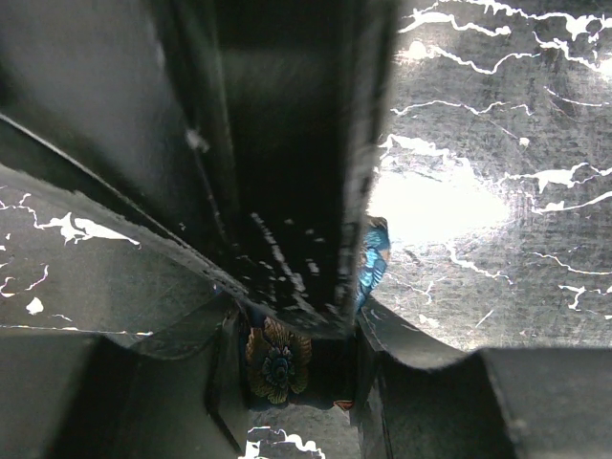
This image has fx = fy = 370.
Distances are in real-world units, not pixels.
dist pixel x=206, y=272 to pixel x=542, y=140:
15.4 centimeters
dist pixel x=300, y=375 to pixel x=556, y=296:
12.7 centimeters
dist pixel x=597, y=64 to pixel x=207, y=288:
19.0 centimeters
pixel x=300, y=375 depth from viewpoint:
9.4 centimeters
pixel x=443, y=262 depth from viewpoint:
15.8 centimeters
